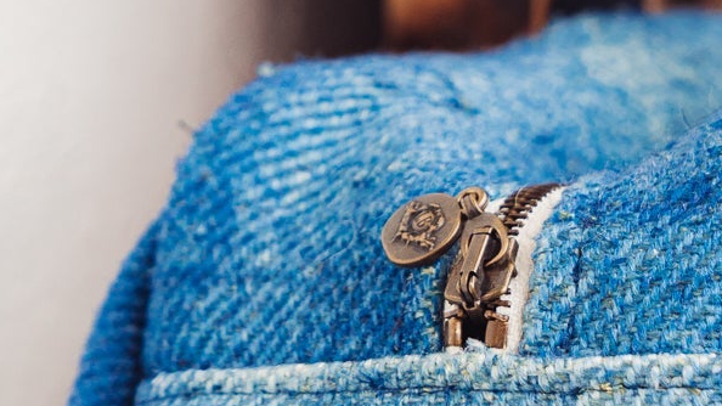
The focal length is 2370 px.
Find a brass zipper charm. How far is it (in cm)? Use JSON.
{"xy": [472, 255], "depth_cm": 41.5}
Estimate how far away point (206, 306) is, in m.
0.442
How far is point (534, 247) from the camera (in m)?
0.417
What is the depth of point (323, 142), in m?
0.456
